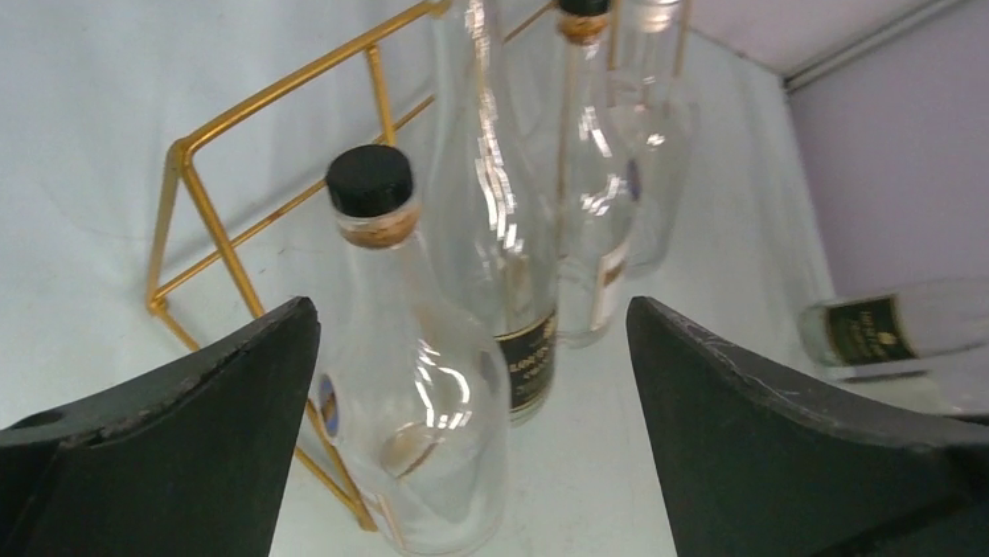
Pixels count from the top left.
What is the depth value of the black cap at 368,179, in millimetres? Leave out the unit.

178

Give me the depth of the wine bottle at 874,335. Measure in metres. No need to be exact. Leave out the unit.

0.62

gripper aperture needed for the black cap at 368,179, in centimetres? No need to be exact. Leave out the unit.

3

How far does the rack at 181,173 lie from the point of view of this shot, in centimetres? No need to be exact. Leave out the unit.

17

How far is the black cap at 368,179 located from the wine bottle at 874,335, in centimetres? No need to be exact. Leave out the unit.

66

